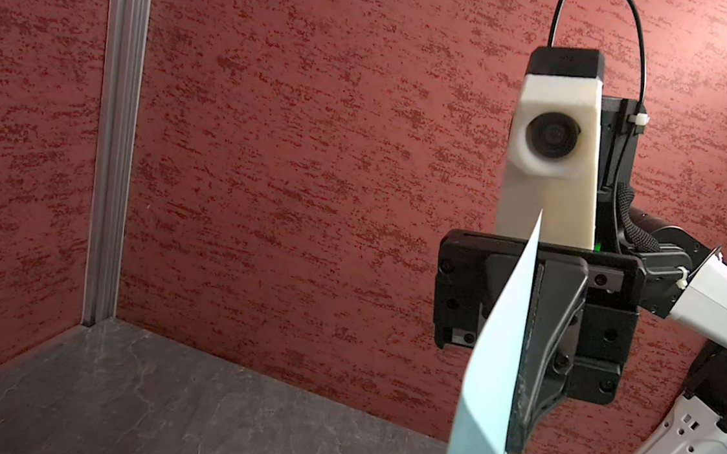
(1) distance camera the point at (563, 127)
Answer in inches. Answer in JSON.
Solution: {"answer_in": 6}
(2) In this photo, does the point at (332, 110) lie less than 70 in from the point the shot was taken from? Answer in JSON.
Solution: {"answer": true}
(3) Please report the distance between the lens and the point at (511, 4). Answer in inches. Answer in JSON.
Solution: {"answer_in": 25}
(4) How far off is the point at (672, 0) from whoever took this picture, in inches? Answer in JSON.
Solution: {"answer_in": 23}
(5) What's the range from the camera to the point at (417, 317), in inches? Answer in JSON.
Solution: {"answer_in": 29}
